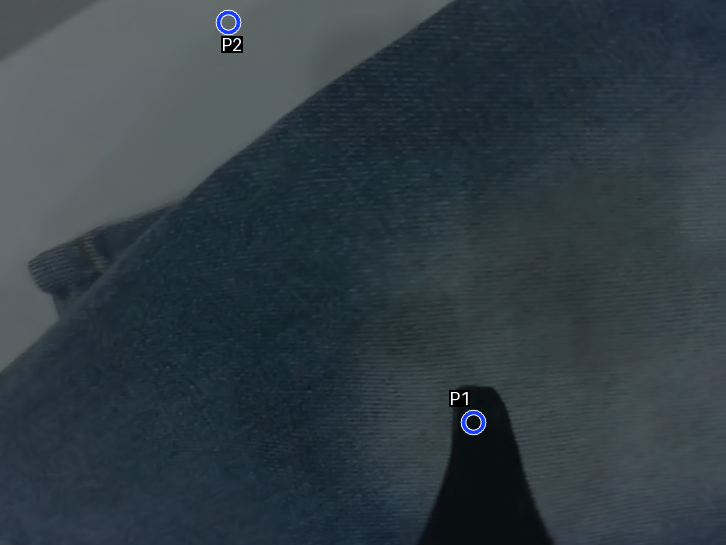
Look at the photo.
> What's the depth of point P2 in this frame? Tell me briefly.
From the viewpoint of this photo, point P2 is 20.4 cm away.
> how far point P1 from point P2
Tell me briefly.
From point P1 to point P2 it is 14.4 cm.
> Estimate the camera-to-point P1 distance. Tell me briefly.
Point P1 has a depth from the camera of 11.0 cm.
